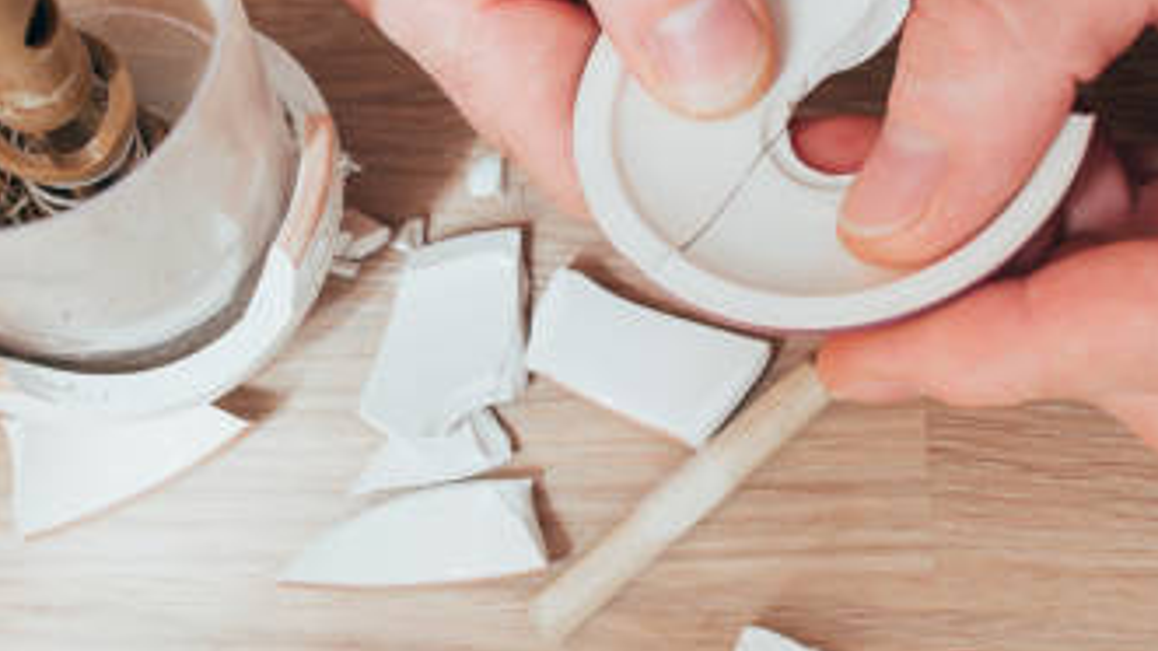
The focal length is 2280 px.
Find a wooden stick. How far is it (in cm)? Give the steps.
Location: (680, 502)
Endpoints: (537, 628), (820, 379)
Span in the image = sqrt((820 - 537)^2 + (628 - 379)^2) = 377 px
Actual span: about 6.0 cm
Distance from the camera = focal length * actual span / span in the image = 2280 * 6.0 / 377 = 36.3 cm
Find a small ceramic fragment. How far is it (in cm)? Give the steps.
Location: (753, 169)
Endpoints: (575, 113), (1044, 222)
Span in the image = sqrt((1044 - 575)^2 + (222 - 113)^2) = 481 px
Actual span: about 7.7 cm
Distance from the camera = focal length * actual span / span in the image = 2280 * 7.7 / 481 = 36.5 cm
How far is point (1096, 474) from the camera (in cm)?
37.5
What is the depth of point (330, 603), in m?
0.36
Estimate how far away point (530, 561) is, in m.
0.36
